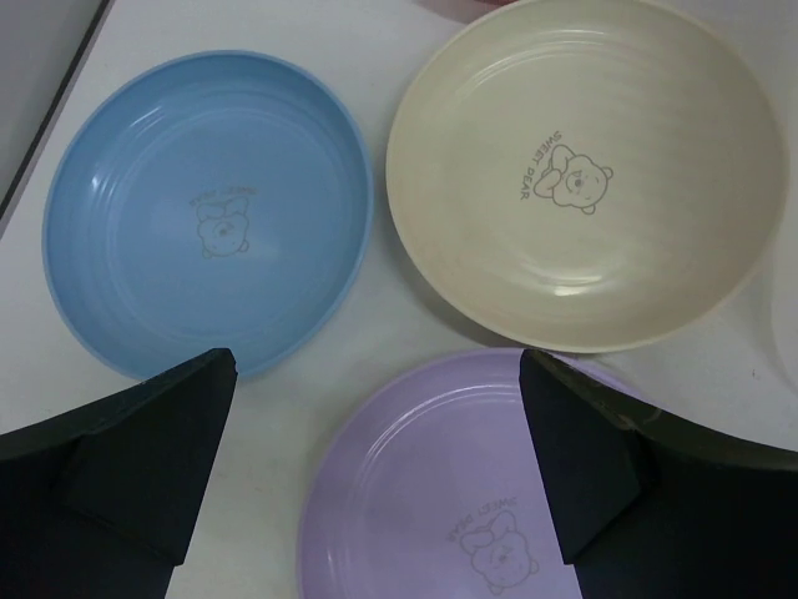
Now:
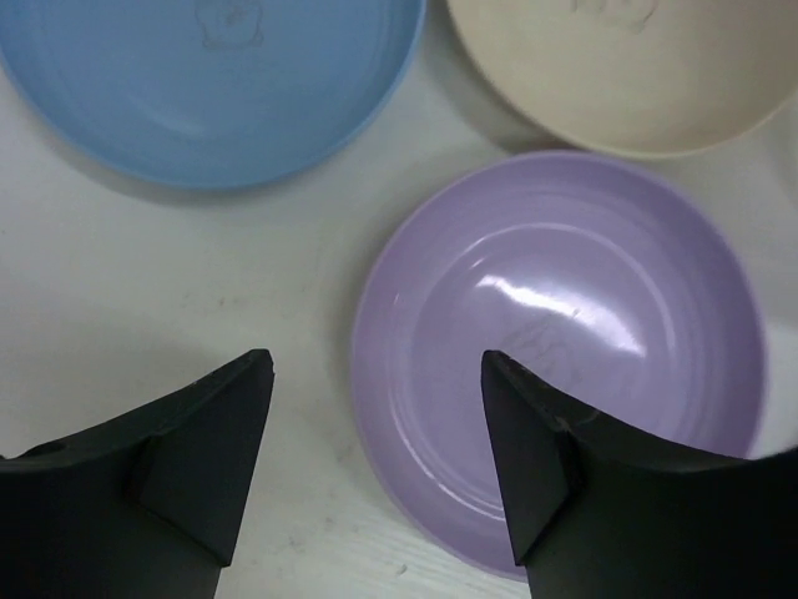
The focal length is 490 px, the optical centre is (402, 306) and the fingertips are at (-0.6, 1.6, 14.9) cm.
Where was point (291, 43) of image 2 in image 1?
[268, 251]
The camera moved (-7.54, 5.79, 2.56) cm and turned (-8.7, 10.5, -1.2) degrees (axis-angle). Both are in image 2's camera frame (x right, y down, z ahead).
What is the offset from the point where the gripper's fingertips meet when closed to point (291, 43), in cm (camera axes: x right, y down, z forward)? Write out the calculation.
Same point in image 1: (268, 251)
Lens distortion: small
With the camera's turn undone = (268, 251) rotated by (8.7, -10.5, 1.2) degrees = (161, 162)
Disparity in x = 161 - 291 = -130 px
Pixels from centre = 161 - 402 = -241 px
Depth = (focal length · move right - pixels from centre · move ahead) / disparity = (490 · (-7.54) - (-241) · 2.56) / (-130) = (-3694.6 - (-616.96)) / (-130) = -3077.64 / (-130) = 23.7 cm
Right of the camera = (x - centre x) · depth / focal length = (291 - 402) · 23.7 / 490 = -5.4 cm
Down from the camera = (y - centre y) · depth / focal length = (43 - 306) · 23.7 / 490 = -12.7 cm
Offset = (right, down, depth) - fingertips = (-5.4, -12.7, 23.7) - (-0.6, 1.6, 14.9) = (-4.8, -14.3, 8.8) cm
Would the fingertips close on that exact spot? no
